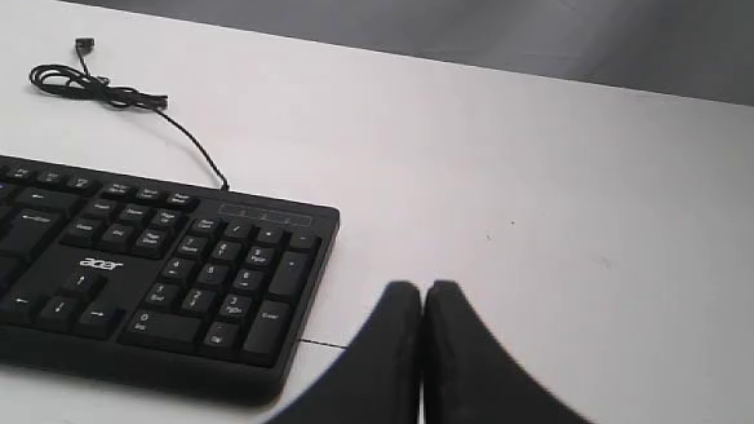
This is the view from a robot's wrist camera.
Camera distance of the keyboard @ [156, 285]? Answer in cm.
Approximately 33.2cm.

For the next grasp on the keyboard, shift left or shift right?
My answer: left.

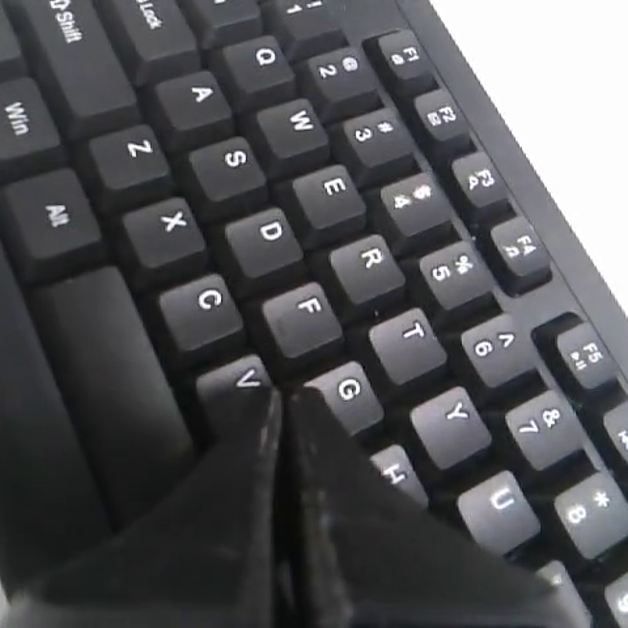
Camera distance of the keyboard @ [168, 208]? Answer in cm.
Approximately 13.9cm.

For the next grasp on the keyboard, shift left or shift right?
My answer: left.

